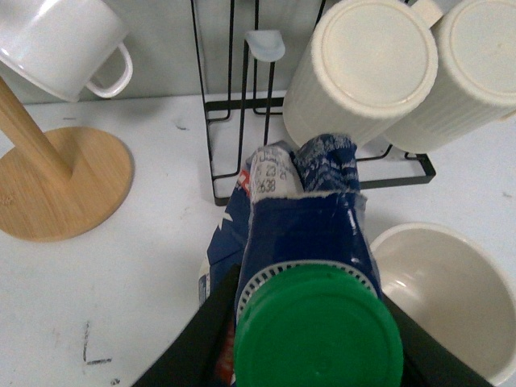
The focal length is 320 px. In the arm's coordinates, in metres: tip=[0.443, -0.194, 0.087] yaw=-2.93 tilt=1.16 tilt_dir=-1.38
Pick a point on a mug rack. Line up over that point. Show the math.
Mug rack: at (230, 104)
Where the gripper would land: (286, 266)
Offset right in the picture ≈ -0.032 m
Offset up in the picture ≈ 0.252 m
Picture right, in the arm's axes = (cos(yaw), sin(yaw)) = (cos(-2.93), sin(-2.93)) = (-0.978, -0.210)
Picture up, in the arm's axes = (-sin(yaw), cos(yaw)) = (0.210, -0.978)
Move = offset right × picture right + offset up × picture up = -0.032 × (-0.978, -0.210) + 0.252 × (0.210, -0.978) = (0.084, -0.240) m
Goal = tip + move = (0.443, -0.194) + (0.084, -0.240) = (0.527, -0.434) m
Length of the move = √(0.084² + (-0.240)²) = 0.254 m
Lined up before the move (within 0.02 m)? 0.254 ≥ 0.02, so no
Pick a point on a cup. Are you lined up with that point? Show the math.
Cup: at (56, 42)
Where the gripper would land: (286, 266)
Offset right in the picture ≈ -0.129 m
Offset up in the picture ≈ 0.142 m
Picture right, in the arm's axes = (cos(yaw), sin(yaw)) = (cos(-2.93), sin(-2.93)) = (-0.978, -0.210)
Picture up, in the arm's axes = (-sin(yaw), cos(yaw)) = (0.210, -0.978)
Move = offset right × picture right + offset up × picture up = -0.129 × (-0.978, -0.210) + 0.142 × (0.210, -0.978) = (0.156, -0.112) m
Goal = tip + move = (0.443, -0.194) + (0.156, -0.112) = (0.599, -0.306) m
Length of the move = √(0.156² + (-0.112)²) = 0.192 m
Lined up (within 0.02 m)? 0.192 ≥ 0.02, so no
